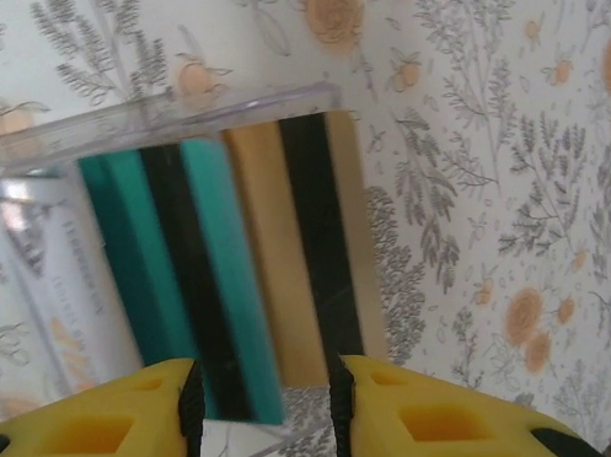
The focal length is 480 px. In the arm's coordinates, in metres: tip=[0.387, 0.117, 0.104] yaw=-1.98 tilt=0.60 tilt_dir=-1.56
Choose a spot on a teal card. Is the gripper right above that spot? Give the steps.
Teal card: pixel (160, 272)
Where the gripper would land: (182, 306)
Offset right in the image ≈ -0.004 m
Offset up in the image ≈ 0.009 m
Image right, in the arm's axes = (cos(yaw), sin(yaw)) = (cos(-1.98), sin(-1.98)) = (-0.398, -0.917)
Image up, in the arm's axes = (-sin(yaw), cos(yaw)) = (0.917, -0.398)
Move = offset right × image right + offset up × image up = -0.004 × (-0.398, -0.917) + 0.009 × (0.917, -0.398) = (0.010, 0.000) m
New position = tip + move = (0.387, 0.117) + (0.010, 0.000) = (0.397, 0.117) m
Length of the move = √(0.010² + 0.000²) = 0.010 m
Lined up (within 0.02 m)? 0.010 < 0.02, so yes
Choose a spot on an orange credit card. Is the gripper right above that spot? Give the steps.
Orange credit card: pixel (283, 259)
Where the gripper would land: (182, 306)
Offset right in the image ≈ 0.029 m
Offset up in the image ≈ 0.008 m
Image right, in the arm's axes = (cos(yaw), sin(yaw)) = (cos(-1.98), sin(-1.98)) = (-0.398, -0.917)
Image up, in the arm's axes = (-sin(yaw), cos(yaw)) = (0.917, -0.398)
Move = offset right × image right + offset up × image up = 0.029 × (-0.398, -0.917) + 0.008 × (0.917, -0.398) = (-0.004, -0.030) m
New position = tip + move = (0.387, 0.117) + (-0.004, -0.030) = (0.383, 0.087) m
Length of the move = √((-0.004)² + (-0.030)²) = 0.030 m
Lined up (within 0.02 m)? 0.030 ≥ 0.02, so no
